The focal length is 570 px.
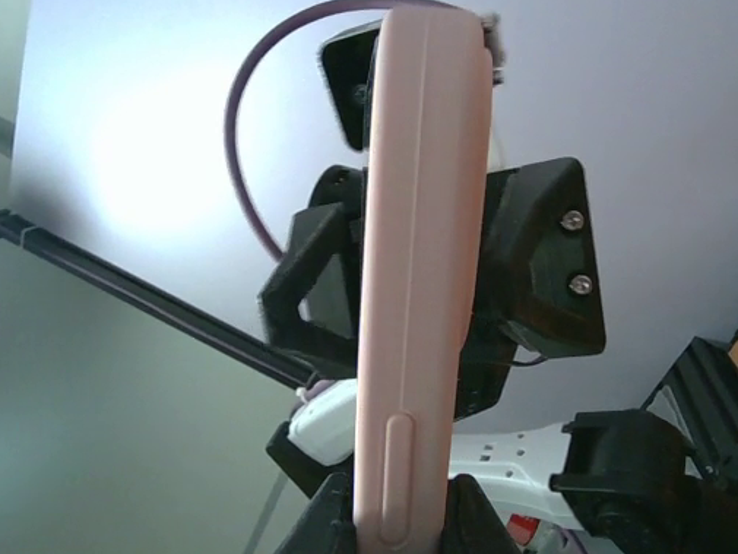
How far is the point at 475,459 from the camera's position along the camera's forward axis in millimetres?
443

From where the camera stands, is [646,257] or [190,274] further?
[190,274]

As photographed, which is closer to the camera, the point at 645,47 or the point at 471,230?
the point at 471,230

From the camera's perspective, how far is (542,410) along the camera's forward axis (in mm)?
737

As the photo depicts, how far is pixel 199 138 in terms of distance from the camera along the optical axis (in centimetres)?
74.4

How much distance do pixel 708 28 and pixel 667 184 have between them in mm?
156

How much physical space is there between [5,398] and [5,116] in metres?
0.50

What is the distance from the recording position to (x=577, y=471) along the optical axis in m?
0.38

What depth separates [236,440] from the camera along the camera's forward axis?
0.95 meters

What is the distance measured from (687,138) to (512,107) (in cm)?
18.7

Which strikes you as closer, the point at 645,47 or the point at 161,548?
the point at 645,47

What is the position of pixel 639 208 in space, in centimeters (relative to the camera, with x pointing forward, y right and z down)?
(62.6, 30.1, -7.7)

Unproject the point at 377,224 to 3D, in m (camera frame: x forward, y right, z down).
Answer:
(0.059, 0.001, -0.005)

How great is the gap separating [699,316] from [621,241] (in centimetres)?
12.7

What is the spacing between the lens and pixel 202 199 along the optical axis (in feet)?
2.54

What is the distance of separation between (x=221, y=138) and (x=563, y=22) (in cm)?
42.3

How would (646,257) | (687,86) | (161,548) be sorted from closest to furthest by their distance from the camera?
(687,86)
(646,257)
(161,548)

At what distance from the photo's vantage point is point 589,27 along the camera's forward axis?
1.929ft

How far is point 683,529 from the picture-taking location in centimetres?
35.8

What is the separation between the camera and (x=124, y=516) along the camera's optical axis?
1084 mm

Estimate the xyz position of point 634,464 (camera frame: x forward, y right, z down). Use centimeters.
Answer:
(36.3, 17.5, 12.3)

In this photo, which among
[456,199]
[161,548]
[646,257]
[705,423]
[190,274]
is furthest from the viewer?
[161,548]

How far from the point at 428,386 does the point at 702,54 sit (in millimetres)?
647
